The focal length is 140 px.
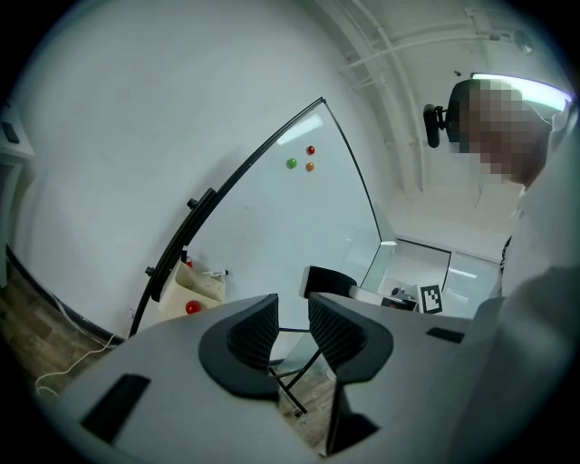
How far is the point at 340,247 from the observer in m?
0.67

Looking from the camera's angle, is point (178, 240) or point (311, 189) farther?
point (311, 189)

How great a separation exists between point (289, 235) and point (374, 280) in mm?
1690

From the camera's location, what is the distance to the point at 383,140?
1671 mm

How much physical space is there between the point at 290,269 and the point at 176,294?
0.37m

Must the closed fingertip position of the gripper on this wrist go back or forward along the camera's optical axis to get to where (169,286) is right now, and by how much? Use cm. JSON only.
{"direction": "forward", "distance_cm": 8.8}

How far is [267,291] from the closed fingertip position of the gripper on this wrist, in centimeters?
38.9

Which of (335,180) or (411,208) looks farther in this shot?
(411,208)

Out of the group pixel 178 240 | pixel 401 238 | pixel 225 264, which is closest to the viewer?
pixel 178 240

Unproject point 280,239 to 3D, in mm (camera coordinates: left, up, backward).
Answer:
(36, -34, -439)

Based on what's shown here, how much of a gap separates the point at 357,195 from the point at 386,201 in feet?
5.88

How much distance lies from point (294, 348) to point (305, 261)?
1.30 m

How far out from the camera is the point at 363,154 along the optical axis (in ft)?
4.44

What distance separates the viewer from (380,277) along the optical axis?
5.378 ft

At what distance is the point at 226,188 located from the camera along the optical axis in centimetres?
30.9

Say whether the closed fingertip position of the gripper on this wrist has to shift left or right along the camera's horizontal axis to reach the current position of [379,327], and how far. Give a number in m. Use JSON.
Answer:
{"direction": "right", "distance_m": 0.033}

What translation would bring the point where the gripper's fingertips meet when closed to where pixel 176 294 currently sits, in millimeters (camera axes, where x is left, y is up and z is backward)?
(224, -70, -86)

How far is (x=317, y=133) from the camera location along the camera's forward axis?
444 millimetres

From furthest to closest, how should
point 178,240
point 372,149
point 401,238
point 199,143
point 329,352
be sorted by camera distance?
point 401,238, point 372,149, point 199,143, point 178,240, point 329,352

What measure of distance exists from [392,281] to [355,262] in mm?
2364

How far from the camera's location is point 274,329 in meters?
0.09

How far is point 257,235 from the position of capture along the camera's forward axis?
1.274 feet

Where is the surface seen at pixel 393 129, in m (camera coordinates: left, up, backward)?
(-1.452, 1.428, -1.404)

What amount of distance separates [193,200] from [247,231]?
15.9 centimetres

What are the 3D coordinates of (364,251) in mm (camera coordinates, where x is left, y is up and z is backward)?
(-517, -157, -891)

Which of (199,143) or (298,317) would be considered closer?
(199,143)

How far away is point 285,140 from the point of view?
14.79 inches
